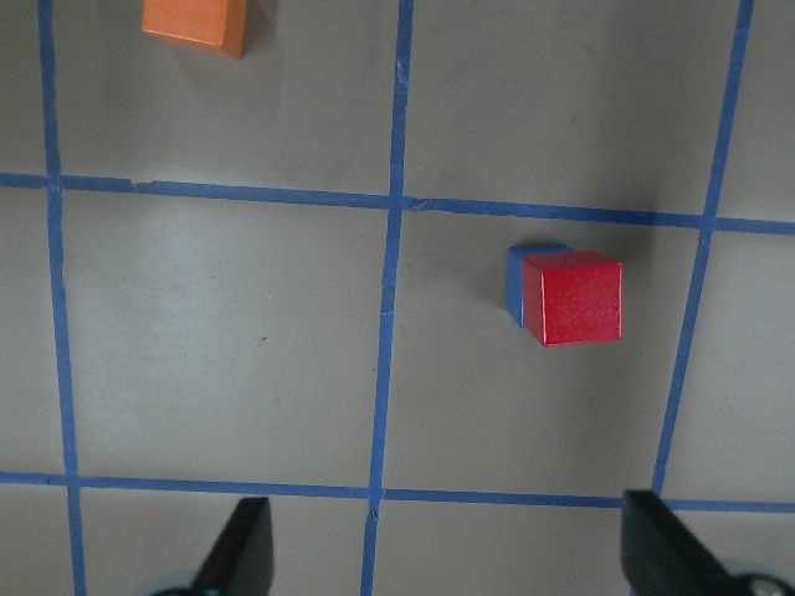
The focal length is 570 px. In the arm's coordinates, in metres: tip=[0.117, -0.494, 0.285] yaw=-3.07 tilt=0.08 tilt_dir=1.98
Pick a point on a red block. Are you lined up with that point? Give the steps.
Red block: at (573, 288)
Going straight down, the gripper lands at: (406, 311)
Offset right in the picture ≈ 0.097 m
Offset up in the picture ≈ 0.031 m
Picture right, in the arm's axes = (cos(yaw), sin(yaw)) = (cos(-3.07), sin(-3.07)) = (-0.997, -0.072)
Picture up, in the arm's axes = (-sin(yaw), cos(yaw)) = (0.072, -0.997)
Move = offset right × picture right + offset up × picture up = 0.097 × (-0.997, -0.072) + 0.031 × (0.072, -0.997) = (-0.094, -0.038) m
New position = tip + move = (0.117, -0.494) + (-0.094, -0.038) = (0.023, -0.532) m
Distance to move = √((-0.094)² + (-0.038)²) = 0.101 m
Lined up (within 0.02 m)? 0.101 ≥ 0.02, so no
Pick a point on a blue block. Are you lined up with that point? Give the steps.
Blue block: at (514, 297)
Going straight down, the gripper lands at: (406, 311)
Offset right in the picture ≈ 0.077 m
Offset up in the picture ≈ 0.015 m
Picture right, in the arm's axes = (cos(yaw), sin(yaw)) = (cos(-3.07), sin(-3.07)) = (-0.997, -0.072)
Picture up, in the arm's axes = (-sin(yaw), cos(yaw)) = (0.072, -0.997)
Move = offset right × picture right + offset up × picture up = 0.077 × (-0.997, -0.072) + 0.015 × (0.072, -0.997) = (-0.076, -0.020) m
New position = tip + move = (0.117, -0.494) + (-0.076, -0.020) = (0.041, -0.514) m
Distance to move = √((-0.076)² + (-0.020)²) = 0.079 m
Lined up (within 0.02 m)? 0.079 ≥ 0.02, so no
